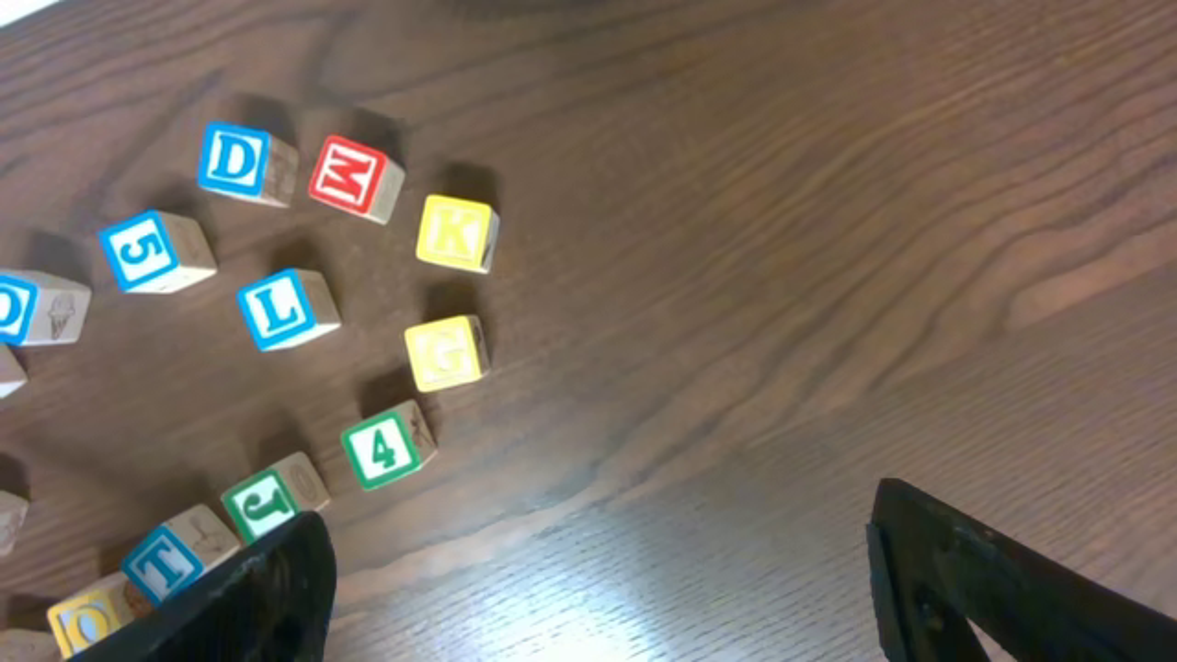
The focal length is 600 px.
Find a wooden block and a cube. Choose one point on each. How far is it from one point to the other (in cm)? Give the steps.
Wooden block: pixel (160, 258), depth ≈ 27.5 cm
Cube: pixel (43, 300), depth ≈ 27.8 cm
Gap in the image plane ≈ 6.1 cm
Depth gap = 27.8 − 27.5 = 0.3 cm
Total distance = √(gap in the image plane² + depth gap²) = √(6.1² + 0.3²) = 6.1 cm
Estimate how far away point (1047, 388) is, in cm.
30.8
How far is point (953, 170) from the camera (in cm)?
30.6
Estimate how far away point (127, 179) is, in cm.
30.5
